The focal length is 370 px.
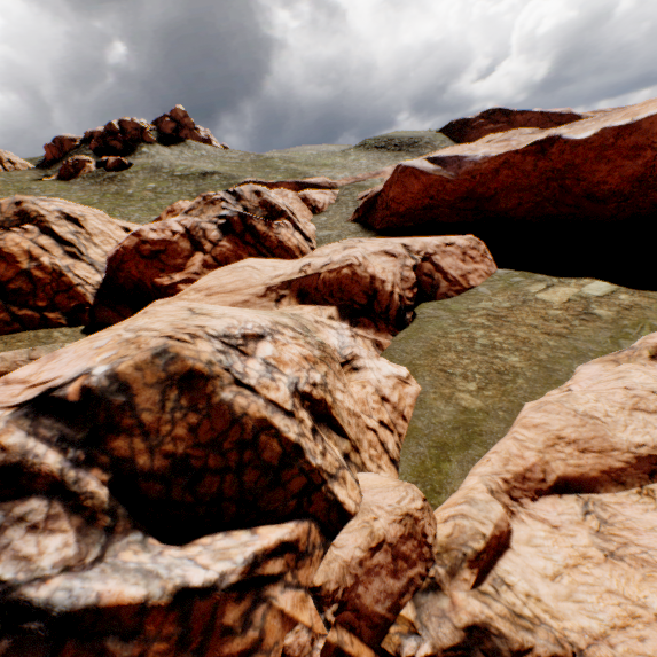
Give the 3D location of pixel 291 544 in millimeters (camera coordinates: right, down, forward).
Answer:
(-695, 4083, 6768)

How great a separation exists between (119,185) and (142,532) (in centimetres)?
6255

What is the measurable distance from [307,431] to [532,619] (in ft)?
18.7

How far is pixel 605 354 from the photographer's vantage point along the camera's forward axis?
1568 centimetres

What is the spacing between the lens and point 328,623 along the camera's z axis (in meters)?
6.50

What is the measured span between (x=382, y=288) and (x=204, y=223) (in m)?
14.5

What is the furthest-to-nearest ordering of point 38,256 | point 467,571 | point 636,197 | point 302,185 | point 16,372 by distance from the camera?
1. point 302,185
2. point 636,197
3. point 38,256
4. point 16,372
5. point 467,571

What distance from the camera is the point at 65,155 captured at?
69.6 meters

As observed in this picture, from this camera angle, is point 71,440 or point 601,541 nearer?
point 71,440

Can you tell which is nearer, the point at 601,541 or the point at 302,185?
the point at 601,541

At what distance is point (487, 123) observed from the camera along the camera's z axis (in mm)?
68673

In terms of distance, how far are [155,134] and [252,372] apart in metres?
81.3

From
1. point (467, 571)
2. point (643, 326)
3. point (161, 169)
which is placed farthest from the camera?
point (161, 169)

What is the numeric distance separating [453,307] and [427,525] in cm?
1505

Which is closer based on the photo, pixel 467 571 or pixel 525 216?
pixel 467 571

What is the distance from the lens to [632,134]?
81.8 ft

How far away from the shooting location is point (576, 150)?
26.7 meters

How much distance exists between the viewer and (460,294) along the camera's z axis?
75.5 feet

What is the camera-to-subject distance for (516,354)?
55.8 feet

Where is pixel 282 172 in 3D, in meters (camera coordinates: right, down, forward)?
(-7.39, -24.94, 59.90)

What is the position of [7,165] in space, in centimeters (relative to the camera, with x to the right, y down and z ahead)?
(-5591, -2824, 6428)

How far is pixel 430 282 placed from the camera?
74.2ft

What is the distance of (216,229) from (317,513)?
22.6 metres
